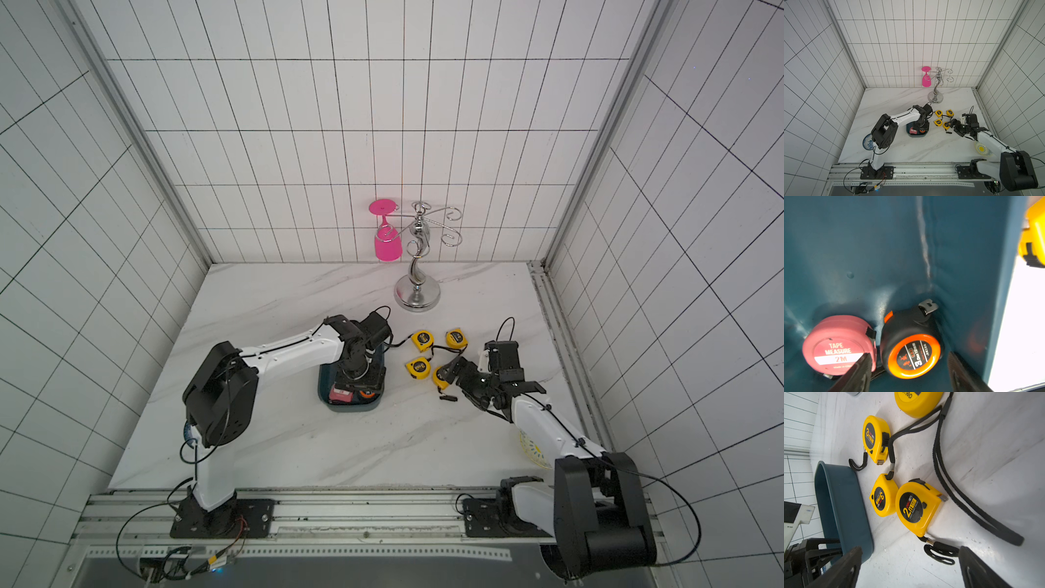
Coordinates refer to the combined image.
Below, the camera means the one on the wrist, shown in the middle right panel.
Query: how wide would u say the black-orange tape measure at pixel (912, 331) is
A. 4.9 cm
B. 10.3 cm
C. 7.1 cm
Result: A. 4.9 cm
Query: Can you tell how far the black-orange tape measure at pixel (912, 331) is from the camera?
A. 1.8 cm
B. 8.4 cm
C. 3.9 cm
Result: B. 8.4 cm
